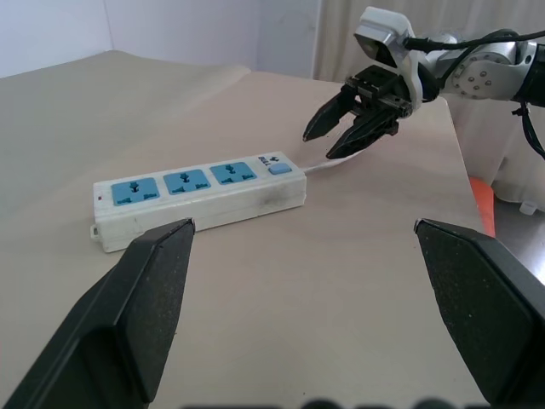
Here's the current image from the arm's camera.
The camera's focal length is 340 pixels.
camera to the spot at (370, 103) distance pls
Round it. around 34 cm
the spot at (476, 71) further from lens than the spot at (362, 372) yes
Between the spot at (166, 345) and the spot at (158, 175), how much farther out is the latter? Round it. around 22 cm
Please verify whether the lens is less than 20 cm from the spot at (72, 224). no
